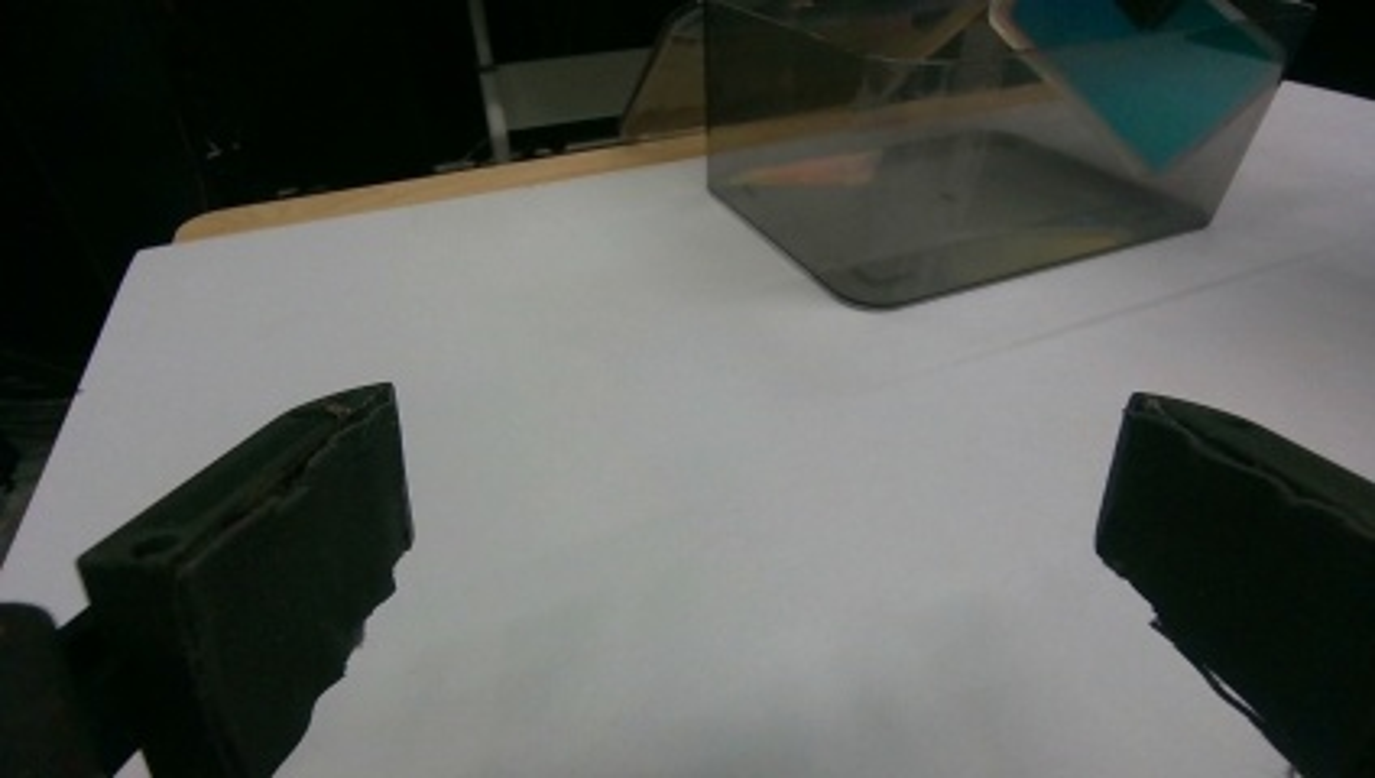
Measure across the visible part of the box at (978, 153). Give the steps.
Real size ≈ 25.6 cm
Opposite edges: (708, 153), (1243, 153)
Apparent size = 1243 - 708 = 535 px
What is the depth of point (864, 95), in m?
0.252
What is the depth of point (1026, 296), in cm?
30.6
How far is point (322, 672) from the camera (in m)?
0.071
